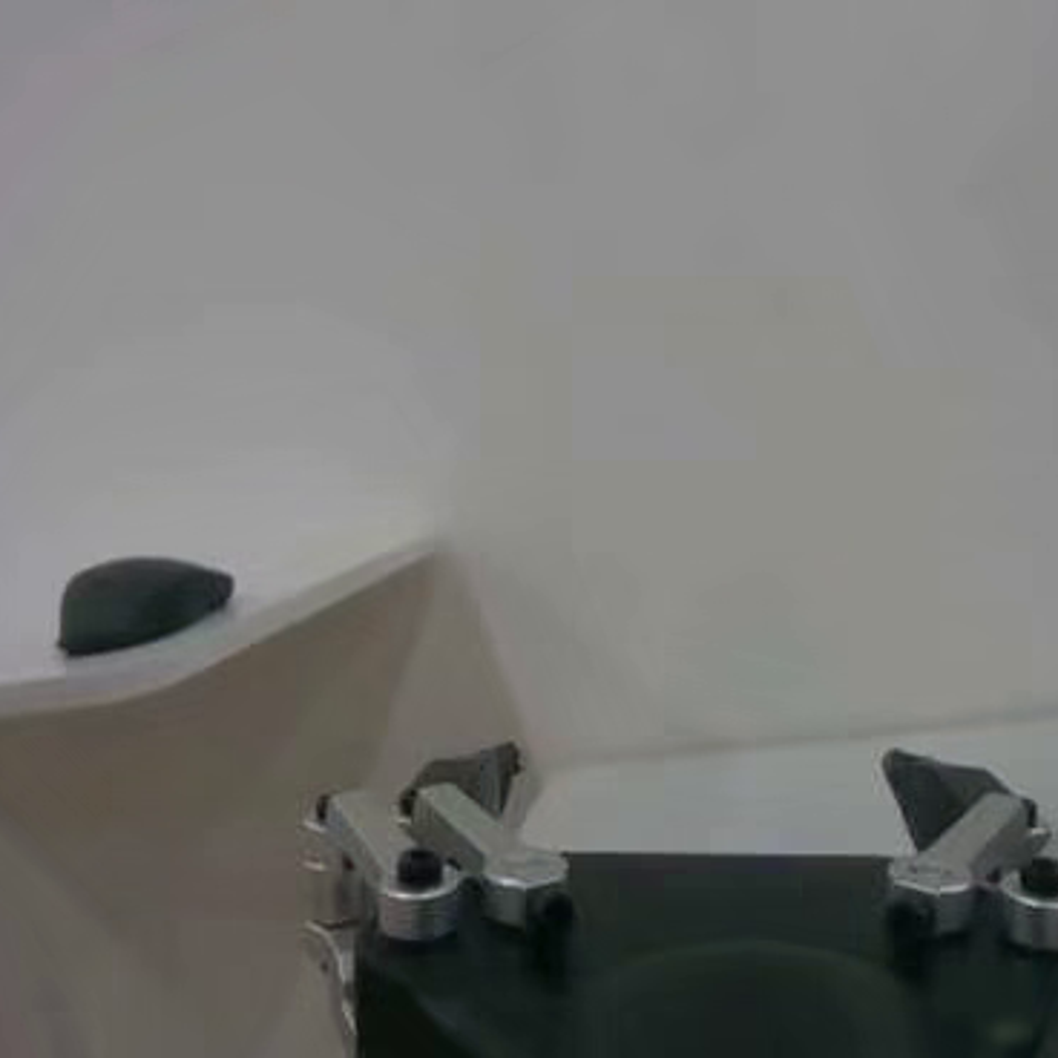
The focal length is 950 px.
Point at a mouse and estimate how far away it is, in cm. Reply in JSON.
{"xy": [136, 599], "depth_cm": 49.5}
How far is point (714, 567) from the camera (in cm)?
72.9
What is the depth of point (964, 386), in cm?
66.7
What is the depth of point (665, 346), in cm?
70.0
